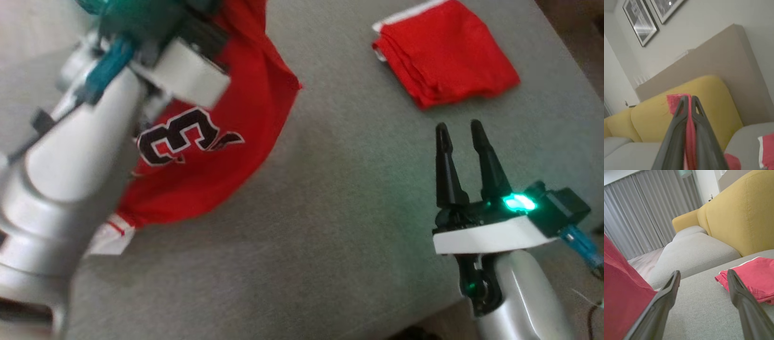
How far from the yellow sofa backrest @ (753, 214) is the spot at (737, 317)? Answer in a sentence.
I get 0.46m.
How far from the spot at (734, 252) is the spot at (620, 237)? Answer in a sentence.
I get 3.85m.
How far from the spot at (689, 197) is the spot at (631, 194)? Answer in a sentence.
I get 1.54m.
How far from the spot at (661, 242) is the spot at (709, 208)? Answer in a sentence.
I get 2.75m.
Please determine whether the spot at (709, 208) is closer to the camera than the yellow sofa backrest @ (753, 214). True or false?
false
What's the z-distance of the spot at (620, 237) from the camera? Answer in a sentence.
The spot at (620, 237) sits about 3.71m away.
